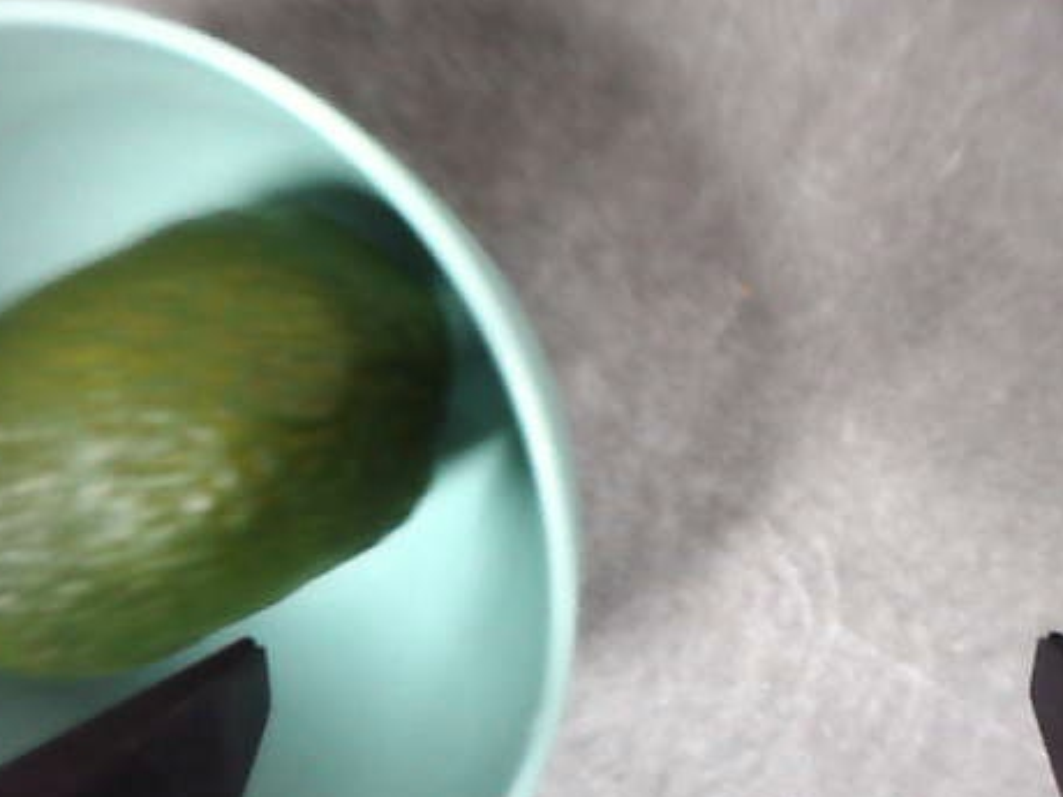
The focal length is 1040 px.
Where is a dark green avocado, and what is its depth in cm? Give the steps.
Pixel: (169, 467)
Edge pixels: (85, 266), (257, 611)
Span in pixels = √((257 − 85)² + (611 − 266)²) = 385 px
Real span ≈ 4.8 cm
Distance from the camera = focal length × real span ÷ span in pixels = 1040 × 4.8 ÷ 385 = 13.0 cm
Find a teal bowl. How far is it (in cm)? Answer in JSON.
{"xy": [544, 495], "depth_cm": 11.2}
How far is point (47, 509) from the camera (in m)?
0.120
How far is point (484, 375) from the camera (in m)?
0.166
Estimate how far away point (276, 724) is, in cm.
16.7
